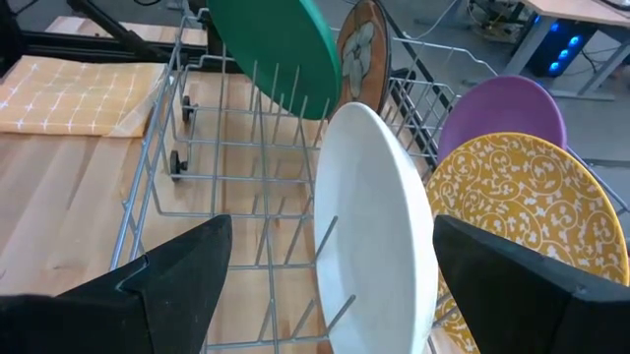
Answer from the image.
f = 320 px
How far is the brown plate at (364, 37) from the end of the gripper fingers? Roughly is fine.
The fingertips are 40cm from the brown plate at (364, 37).
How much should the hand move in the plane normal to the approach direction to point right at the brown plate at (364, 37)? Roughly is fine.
The in-plane displacement from the gripper axis to the brown plate at (364, 37) amounts to 6cm to the right and 8cm up.
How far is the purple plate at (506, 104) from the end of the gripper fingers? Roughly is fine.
The fingertips are 39cm from the purple plate at (506, 104).
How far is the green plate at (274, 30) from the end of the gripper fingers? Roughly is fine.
The fingertips are 39cm from the green plate at (274, 30).
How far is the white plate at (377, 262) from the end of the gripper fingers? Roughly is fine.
The fingertips are 14cm from the white plate at (377, 262).
